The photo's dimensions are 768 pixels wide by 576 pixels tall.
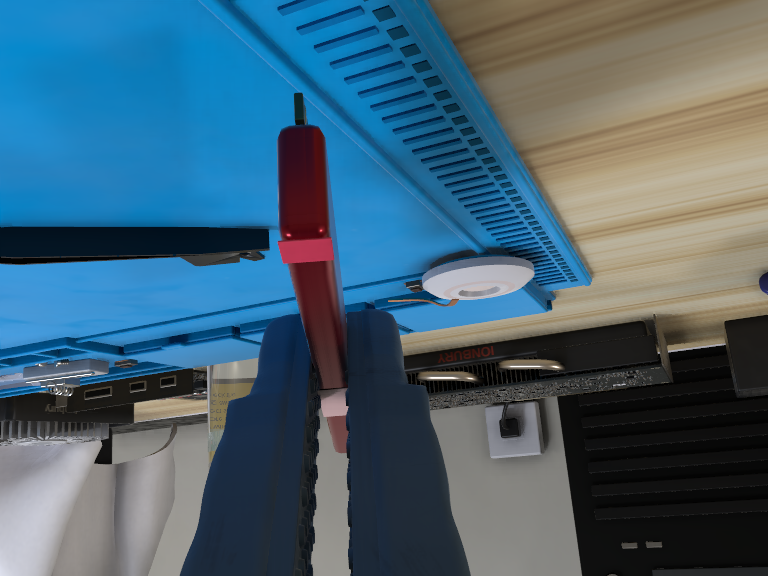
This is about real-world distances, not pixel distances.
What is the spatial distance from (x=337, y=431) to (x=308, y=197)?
3.92 inches

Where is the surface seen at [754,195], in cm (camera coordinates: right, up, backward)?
(12.0, 3.0, -23.3)

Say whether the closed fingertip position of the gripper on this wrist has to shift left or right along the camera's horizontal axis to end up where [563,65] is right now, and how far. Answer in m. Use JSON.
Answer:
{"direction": "right", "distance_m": 0.049}

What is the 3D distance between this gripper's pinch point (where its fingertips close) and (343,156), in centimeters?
4.6

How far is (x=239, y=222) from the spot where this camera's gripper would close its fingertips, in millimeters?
63

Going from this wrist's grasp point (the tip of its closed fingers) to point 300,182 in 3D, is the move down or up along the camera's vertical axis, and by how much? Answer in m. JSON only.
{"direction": "up", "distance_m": 0.028}

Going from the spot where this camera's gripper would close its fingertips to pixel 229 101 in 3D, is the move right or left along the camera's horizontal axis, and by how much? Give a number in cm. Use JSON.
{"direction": "left", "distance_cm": 1.9}

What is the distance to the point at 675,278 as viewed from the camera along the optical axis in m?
0.34

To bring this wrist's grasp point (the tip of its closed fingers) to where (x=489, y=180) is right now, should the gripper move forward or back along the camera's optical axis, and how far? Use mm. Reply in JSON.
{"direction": "forward", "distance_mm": 28}

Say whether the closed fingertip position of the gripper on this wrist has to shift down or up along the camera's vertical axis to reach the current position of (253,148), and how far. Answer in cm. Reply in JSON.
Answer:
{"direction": "up", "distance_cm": 4.5}

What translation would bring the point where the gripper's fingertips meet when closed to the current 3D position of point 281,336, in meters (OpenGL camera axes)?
(-0.010, 0.003, 0.016)

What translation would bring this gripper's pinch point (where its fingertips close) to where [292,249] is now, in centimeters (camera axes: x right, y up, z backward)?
(-0.1, 1.9, 6.9)

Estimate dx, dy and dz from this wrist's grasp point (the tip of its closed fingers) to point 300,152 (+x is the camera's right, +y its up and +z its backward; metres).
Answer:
(0.000, 0.032, 0.067)

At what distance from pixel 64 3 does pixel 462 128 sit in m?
0.09

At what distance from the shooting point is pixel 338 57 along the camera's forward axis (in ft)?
0.44

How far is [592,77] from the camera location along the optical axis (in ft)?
0.50

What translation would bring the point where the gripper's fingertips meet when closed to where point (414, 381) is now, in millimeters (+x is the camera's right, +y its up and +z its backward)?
(33, -50, -323)

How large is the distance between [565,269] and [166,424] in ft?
3.97

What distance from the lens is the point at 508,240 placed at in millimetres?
249

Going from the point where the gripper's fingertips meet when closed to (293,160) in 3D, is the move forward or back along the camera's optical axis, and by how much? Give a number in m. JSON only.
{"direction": "back", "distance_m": 0.067}
